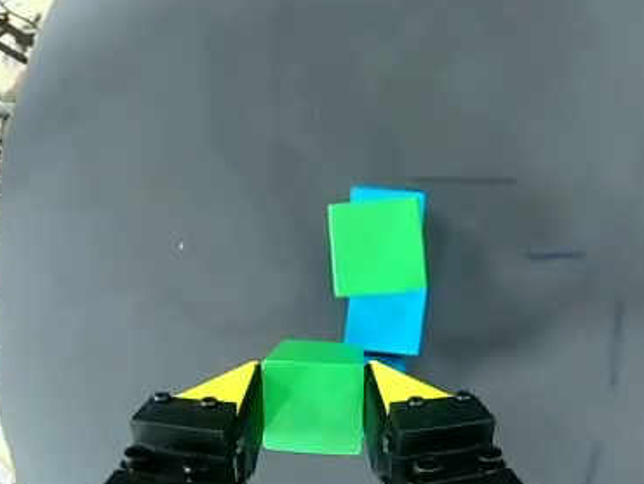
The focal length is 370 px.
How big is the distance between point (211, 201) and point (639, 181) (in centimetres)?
24.2

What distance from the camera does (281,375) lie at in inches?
4.08

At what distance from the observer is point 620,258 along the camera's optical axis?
0.148 metres

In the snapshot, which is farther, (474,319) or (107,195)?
(107,195)

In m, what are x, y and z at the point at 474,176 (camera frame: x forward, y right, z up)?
(0.167, 0.074, 0.032)

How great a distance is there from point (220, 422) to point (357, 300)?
86mm

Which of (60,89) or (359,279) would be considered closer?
(359,279)

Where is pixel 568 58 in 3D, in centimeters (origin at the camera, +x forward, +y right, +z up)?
(16.0, 14.4, 10.7)

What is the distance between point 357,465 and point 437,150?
166mm

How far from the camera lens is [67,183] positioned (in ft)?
0.697

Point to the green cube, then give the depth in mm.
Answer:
[378,249], 114 mm

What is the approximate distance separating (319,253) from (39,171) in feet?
0.758

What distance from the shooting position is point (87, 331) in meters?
0.200

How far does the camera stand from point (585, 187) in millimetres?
155

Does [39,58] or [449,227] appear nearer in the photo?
[449,227]

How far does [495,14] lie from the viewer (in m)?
0.169

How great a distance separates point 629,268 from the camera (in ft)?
0.481

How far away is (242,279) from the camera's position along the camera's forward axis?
0.601ft
